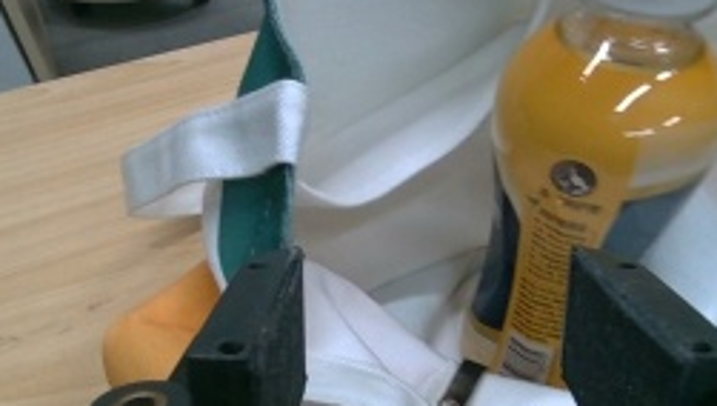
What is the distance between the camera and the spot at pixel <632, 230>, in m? 0.162
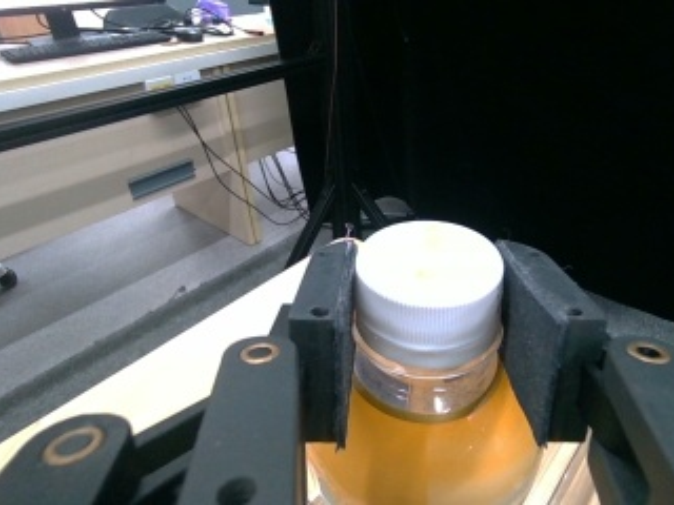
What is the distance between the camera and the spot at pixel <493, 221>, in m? 1.474
